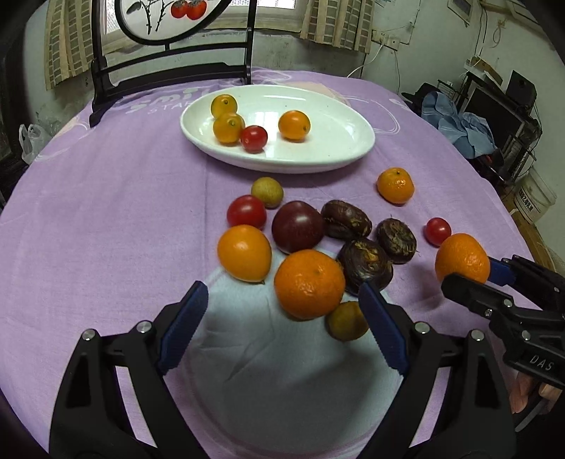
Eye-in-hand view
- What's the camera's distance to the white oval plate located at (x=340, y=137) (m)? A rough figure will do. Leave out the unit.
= 0.28
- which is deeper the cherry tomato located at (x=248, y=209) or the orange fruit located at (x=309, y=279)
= cherry tomato
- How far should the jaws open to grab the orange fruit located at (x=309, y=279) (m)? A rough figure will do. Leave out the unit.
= 0.04
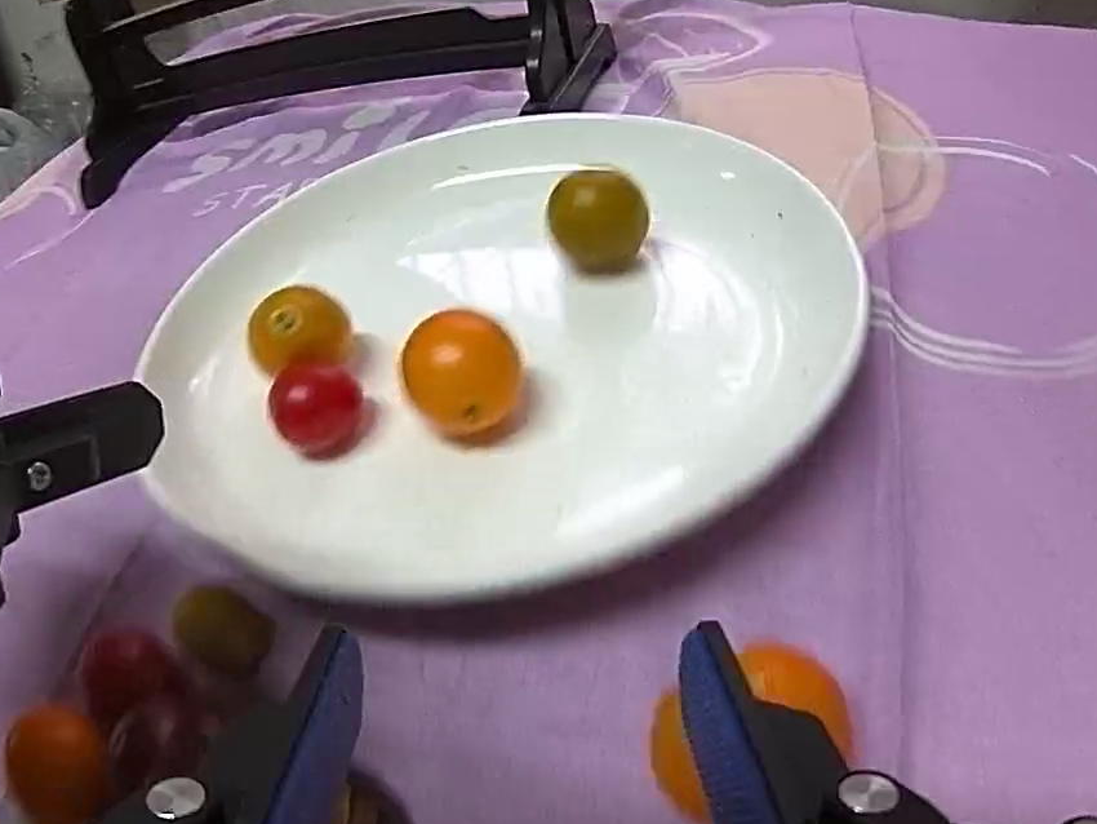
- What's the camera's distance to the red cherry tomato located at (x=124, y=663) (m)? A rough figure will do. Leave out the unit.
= 0.19
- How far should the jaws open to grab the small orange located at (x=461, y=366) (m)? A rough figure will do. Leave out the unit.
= 0.04
